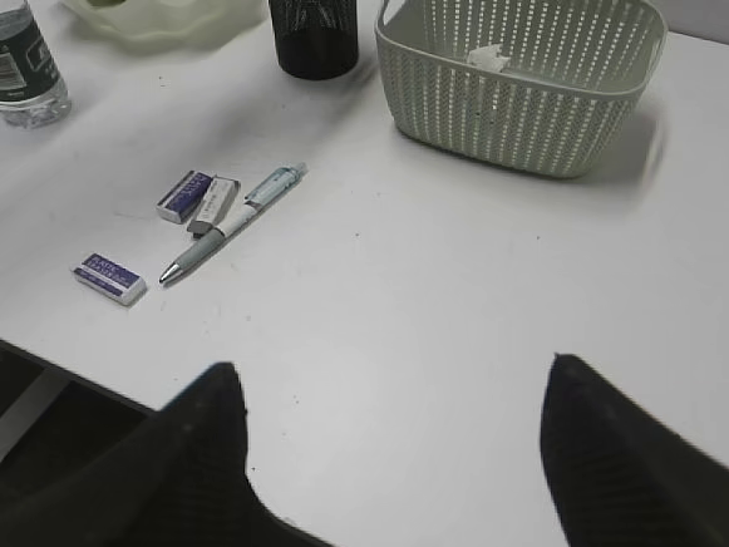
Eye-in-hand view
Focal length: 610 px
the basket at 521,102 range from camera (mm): 429
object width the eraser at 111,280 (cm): 2.2
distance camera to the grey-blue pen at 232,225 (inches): 17.4
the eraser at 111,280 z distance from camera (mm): 405
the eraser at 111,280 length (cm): 4.6
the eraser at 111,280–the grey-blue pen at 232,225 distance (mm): 87
